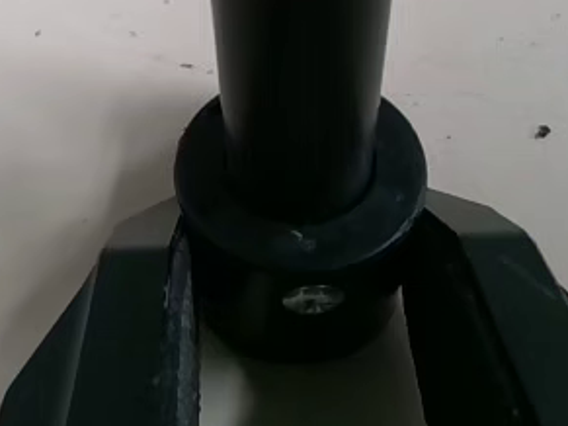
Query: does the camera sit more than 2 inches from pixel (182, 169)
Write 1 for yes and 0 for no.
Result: 1
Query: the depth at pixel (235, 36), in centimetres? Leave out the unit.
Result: 6.7
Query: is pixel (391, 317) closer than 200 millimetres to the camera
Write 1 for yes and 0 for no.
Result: 1
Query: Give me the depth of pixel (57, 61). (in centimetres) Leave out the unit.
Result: 12.1
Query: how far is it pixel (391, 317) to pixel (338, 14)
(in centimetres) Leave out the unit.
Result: 4.7
